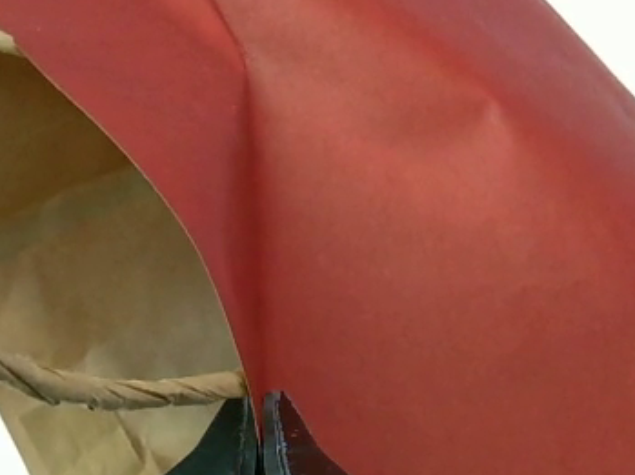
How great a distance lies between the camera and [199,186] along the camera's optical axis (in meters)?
0.150

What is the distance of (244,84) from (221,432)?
0.325 ft

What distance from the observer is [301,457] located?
102mm

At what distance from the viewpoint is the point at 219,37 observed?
0.615ft

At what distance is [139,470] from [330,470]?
254mm

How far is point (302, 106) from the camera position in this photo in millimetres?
190

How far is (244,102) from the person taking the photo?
0.180 metres

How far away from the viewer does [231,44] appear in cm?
18.8

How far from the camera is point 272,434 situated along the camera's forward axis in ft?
0.371

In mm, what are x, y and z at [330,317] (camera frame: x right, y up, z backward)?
(3, -19, -166)

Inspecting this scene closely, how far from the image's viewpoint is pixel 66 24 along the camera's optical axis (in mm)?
171

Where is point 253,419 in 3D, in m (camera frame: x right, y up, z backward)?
(-0.011, -0.031, -0.120)

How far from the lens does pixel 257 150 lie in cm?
17.8

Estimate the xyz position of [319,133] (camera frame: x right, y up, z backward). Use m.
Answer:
(0.000, 0.027, -0.188)
